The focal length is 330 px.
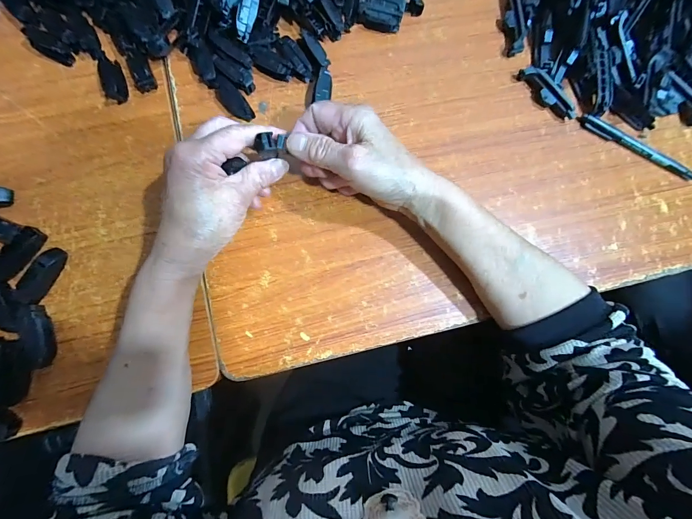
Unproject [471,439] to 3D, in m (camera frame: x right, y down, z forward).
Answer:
(0.100, 0.143, 0.262)

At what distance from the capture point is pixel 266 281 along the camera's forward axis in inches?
12.54

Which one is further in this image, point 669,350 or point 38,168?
point 669,350

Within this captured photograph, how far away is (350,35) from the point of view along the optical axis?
36.4 centimetres

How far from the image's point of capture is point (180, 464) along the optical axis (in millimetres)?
267

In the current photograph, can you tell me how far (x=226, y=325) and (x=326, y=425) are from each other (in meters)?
0.147

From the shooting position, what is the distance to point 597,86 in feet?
1.161

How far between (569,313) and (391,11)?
13.93 inches

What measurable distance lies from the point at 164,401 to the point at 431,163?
1.092 feet

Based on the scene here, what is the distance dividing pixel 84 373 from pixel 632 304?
0.726 meters

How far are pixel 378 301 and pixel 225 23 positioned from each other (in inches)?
12.54

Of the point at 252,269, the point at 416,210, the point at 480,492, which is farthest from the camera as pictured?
the point at 252,269

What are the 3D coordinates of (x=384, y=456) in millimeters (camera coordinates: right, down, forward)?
(32, 161, 269)

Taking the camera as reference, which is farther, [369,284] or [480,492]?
[369,284]

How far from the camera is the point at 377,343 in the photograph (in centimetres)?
31.8

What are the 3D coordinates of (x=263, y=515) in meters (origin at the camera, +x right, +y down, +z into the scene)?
(-0.060, 0.186, 0.239)

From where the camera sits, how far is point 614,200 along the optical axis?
35.7 centimetres

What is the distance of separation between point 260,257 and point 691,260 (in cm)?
45.9

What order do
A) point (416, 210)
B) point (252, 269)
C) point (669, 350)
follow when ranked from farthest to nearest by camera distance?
point (669, 350) → point (252, 269) → point (416, 210)

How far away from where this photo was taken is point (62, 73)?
13.47 inches

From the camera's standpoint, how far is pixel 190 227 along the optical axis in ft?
0.809

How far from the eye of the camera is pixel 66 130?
1.097 ft

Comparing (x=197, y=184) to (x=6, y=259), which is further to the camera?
(x=6, y=259)
